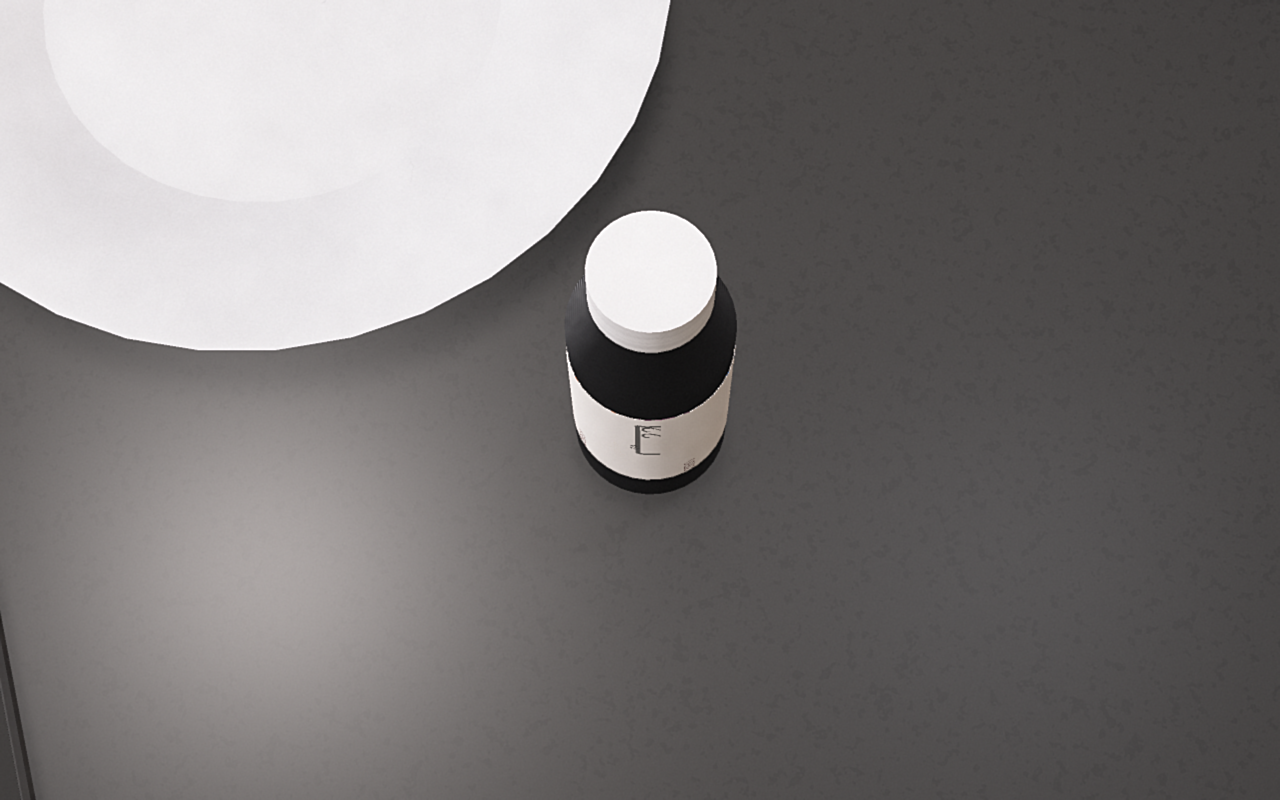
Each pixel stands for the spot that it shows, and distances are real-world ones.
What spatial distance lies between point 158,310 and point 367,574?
9.5 centimetres

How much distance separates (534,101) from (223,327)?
0.11m

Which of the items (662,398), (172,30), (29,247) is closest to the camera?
(662,398)

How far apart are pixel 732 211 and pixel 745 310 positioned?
0.103 feet

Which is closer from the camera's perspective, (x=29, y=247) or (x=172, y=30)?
(x=29, y=247)

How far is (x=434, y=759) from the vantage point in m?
0.51

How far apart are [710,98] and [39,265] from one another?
0.657 ft

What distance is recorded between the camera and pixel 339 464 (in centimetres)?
53.5

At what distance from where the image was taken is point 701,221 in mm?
559

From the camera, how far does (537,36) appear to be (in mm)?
569

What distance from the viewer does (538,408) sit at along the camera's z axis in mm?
540

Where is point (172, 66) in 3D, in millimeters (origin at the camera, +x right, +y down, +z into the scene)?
(-140, -100, 572)

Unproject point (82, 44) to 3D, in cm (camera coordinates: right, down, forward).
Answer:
(-16.8, -10.7, 57.4)

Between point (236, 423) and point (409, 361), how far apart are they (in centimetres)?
5.2

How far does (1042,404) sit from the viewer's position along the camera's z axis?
54.0 cm

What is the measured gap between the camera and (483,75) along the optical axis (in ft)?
1.87

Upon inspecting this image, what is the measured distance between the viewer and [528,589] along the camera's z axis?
0.52 meters

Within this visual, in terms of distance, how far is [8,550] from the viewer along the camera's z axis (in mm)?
527

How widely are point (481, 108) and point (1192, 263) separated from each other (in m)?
0.21

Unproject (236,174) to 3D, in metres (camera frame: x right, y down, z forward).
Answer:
(-0.118, -0.066, 0.560)

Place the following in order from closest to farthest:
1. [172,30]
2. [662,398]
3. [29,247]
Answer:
[662,398]
[29,247]
[172,30]

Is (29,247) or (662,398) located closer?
(662,398)
